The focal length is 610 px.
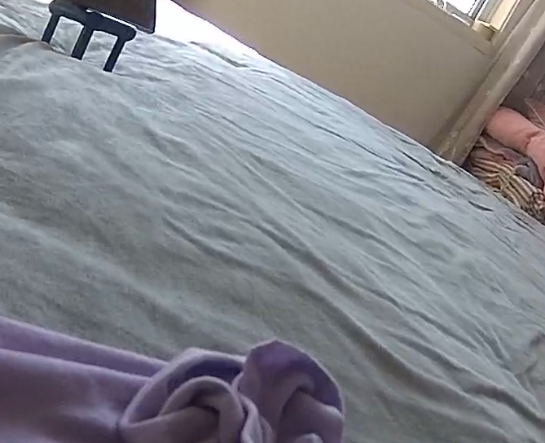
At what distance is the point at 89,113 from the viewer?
0.401 meters

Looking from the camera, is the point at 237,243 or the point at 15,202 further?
the point at 237,243

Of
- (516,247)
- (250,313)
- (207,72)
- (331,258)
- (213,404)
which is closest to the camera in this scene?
(213,404)

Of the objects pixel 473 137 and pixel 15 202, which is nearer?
pixel 15 202

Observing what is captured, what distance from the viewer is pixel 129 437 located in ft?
0.465

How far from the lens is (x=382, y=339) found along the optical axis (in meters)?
0.336

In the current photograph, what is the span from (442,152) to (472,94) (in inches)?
12.43

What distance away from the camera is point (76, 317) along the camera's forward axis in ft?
0.670

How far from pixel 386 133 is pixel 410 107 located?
1.249 meters

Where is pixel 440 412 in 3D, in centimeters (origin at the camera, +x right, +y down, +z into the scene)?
(9.0, 9.5, 29.9)

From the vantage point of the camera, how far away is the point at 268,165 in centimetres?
53.7

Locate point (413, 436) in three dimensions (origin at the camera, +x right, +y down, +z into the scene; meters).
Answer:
(0.067, 0.097, 0.265)

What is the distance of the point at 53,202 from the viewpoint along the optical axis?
10.52 inches

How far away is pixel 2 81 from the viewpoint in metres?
0.365

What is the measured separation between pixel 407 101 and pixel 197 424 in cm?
253.8

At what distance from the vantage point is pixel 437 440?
0.899 feet

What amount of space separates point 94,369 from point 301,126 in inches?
26.76
